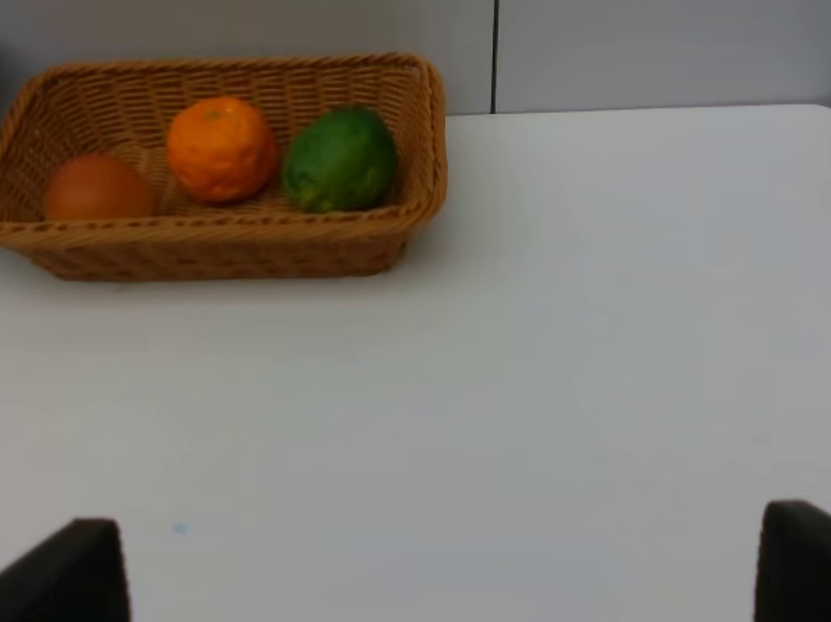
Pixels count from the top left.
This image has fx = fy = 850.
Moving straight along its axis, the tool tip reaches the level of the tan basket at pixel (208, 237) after 369 mm.
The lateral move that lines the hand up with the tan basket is 110 mm to the left.
